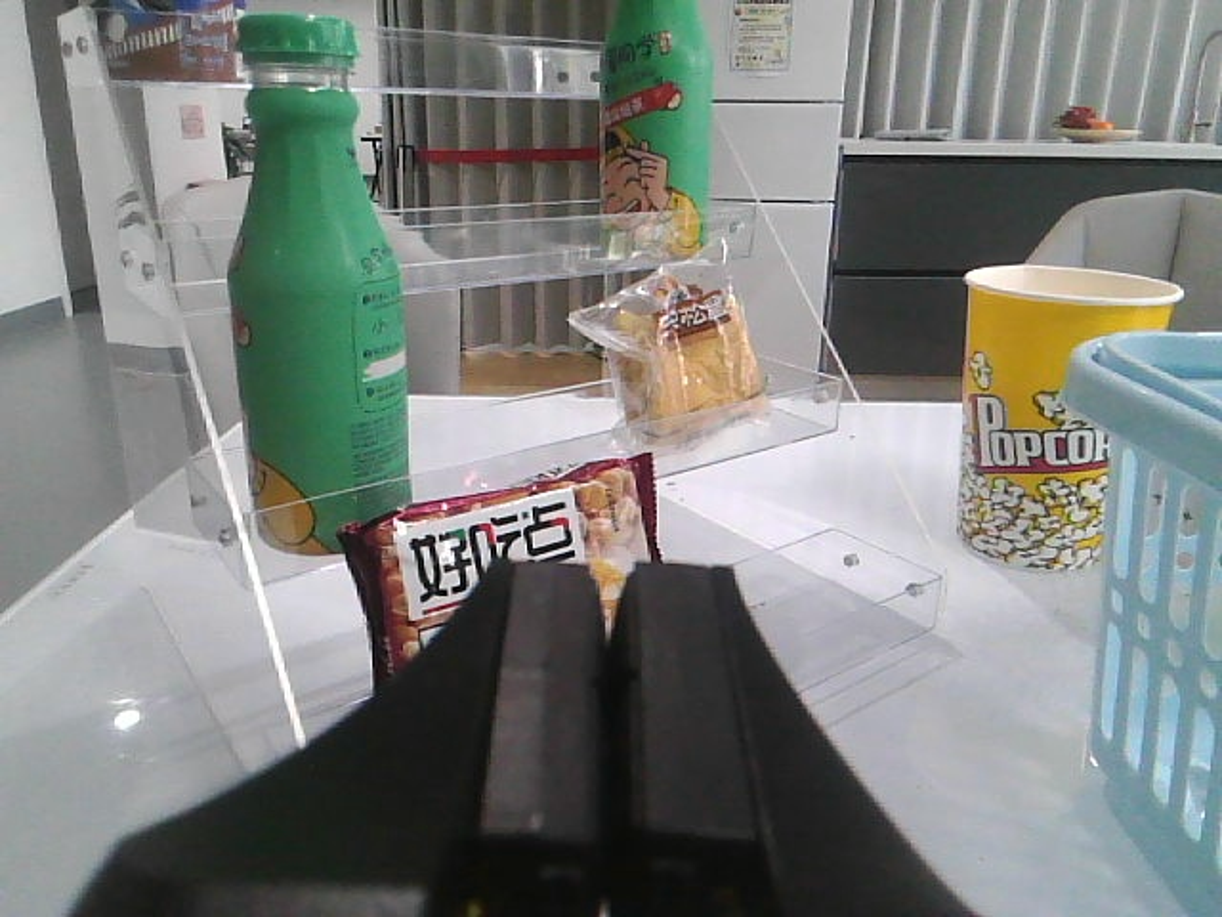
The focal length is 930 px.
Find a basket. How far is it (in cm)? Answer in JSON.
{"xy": [1148, 386], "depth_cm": 32.0}
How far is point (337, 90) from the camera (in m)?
0.344
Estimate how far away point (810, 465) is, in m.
0.761
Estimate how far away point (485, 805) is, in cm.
7.1
